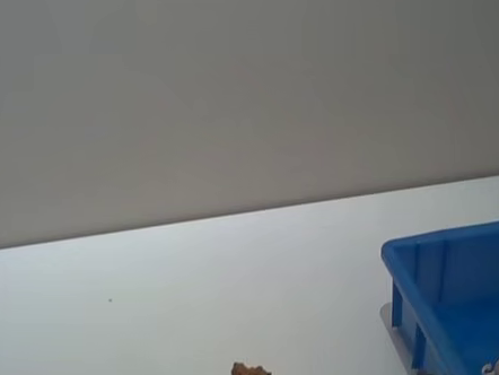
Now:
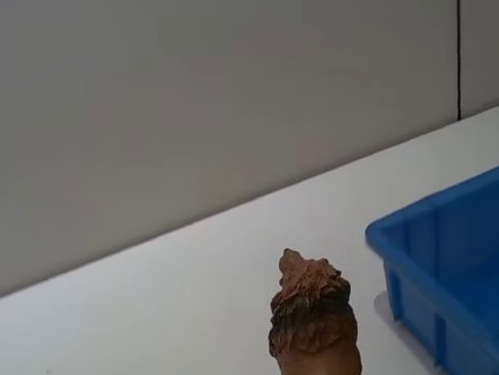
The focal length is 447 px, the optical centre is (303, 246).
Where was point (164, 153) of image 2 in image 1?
[241, 148]
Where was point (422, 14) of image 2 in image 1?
[492, 72]
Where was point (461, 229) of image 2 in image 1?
[466, 265]
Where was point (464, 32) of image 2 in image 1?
out of view
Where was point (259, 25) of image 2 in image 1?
[343, 58]
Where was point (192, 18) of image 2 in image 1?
[288, 44]
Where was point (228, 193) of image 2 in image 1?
[286, 194]
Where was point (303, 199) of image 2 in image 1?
[347, 212]
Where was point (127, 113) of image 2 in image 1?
[219, 111]
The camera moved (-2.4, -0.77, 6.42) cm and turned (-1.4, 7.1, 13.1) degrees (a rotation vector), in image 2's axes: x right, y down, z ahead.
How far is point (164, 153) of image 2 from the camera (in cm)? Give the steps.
Same point in image 1: (241, 148)
Lens distortion: small
With the camera's turn undone = (241, 148) rotated by (1.4, -7.1, -13.1) degrees = (160, 157)
Parallax in x = 160 − 164 = -4 px, too small to triangulate
Depth ≈ 44.2 cm
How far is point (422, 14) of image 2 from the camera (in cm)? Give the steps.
Same point in image 1: (492, 72)
Lens distortion: small
With the camera's turn undone = (492, 72) rotated by (1.4, -7.1, -13.1) degrees = (388, 35)
Parallax in x = 388 − 422 = -34 px
Pixels from centre = 388 − 303 = 85 px
Depth = (focal length × move right − pixels from centre × move ahead) / parallax = (447 × (-2.4) − 85 × 6.42) / (-34) = (-1072.8 − 545.7) / (-34) = -1618.5 / (-34) = 47.6 cm
